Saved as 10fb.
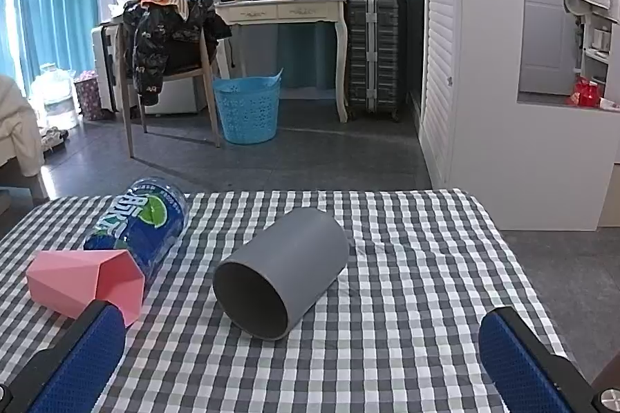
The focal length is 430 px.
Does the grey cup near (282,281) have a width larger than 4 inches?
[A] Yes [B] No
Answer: [B] No
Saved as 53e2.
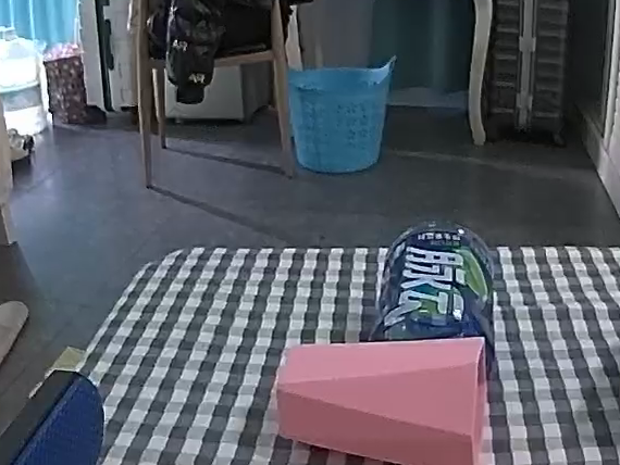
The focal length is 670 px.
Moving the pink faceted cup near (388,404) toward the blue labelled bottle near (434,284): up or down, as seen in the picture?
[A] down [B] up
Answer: [B] up
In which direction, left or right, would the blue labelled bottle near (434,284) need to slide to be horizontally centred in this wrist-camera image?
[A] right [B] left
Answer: [B] left
